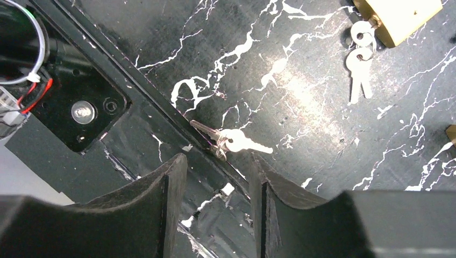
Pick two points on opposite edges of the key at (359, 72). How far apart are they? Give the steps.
Real size ≈ 3.7 cm
Edges: (359, 48), (359, 92)
Size in pixels = 92 − 48 = 44 px
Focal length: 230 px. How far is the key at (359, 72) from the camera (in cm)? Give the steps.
Depth = focal length × real size / size in pixels = 230 × 3.7 / 44 = 19.3 cm
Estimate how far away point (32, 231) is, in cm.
3.4
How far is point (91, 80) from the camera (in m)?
0.20
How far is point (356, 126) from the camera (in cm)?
20.7
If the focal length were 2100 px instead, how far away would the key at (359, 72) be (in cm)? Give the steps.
Depth = focal length × real size / size in pixels = 2100 × 3.7 / 44 = 176.6 cm
